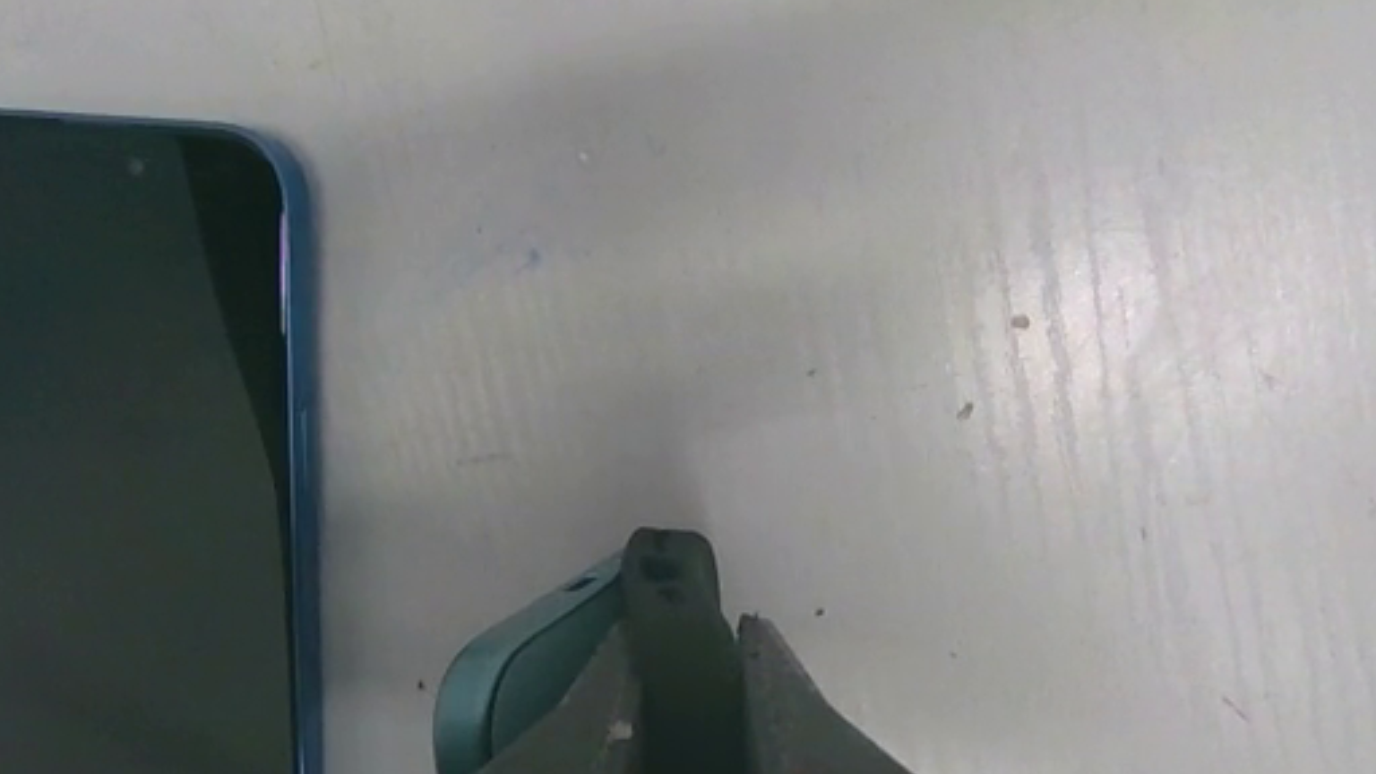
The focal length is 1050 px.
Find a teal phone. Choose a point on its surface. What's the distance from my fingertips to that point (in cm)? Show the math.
Where the fingertips would meet: at (697, 643), depth ≈ 14.9 cm
Teal phone: at (509, 678), depth ≈ 14.3 cm
Forward = object depth - fingertip depth = 14.3 - 14.9 = -0.6 cm
Right of the fingertips ≈ -2.6 cm
Down from the fingertips ≈ 0.4 cm
Distance = √(forward² + right² + down²) = √((-0.6)² + (-2.6)² + 0.4²) = 2.7 cm
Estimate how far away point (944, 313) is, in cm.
16.9
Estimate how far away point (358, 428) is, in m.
0.188
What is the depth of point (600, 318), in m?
0.178
